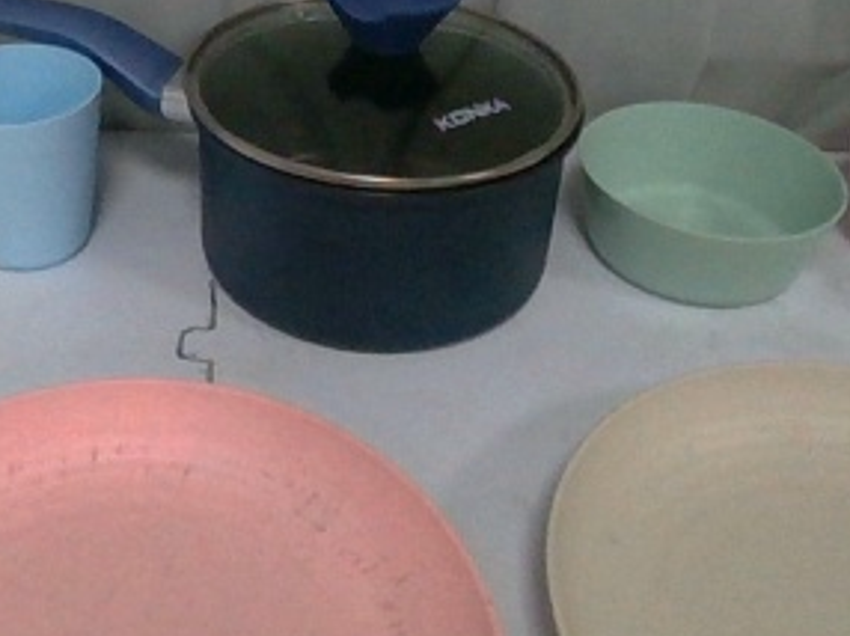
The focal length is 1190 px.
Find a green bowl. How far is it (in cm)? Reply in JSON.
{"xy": [708, 203], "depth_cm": 60.3}
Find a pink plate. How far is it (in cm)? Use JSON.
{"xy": [179, 616], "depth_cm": 38.6}
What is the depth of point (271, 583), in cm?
39.5
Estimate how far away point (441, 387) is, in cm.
49.0
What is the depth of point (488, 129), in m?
0.477
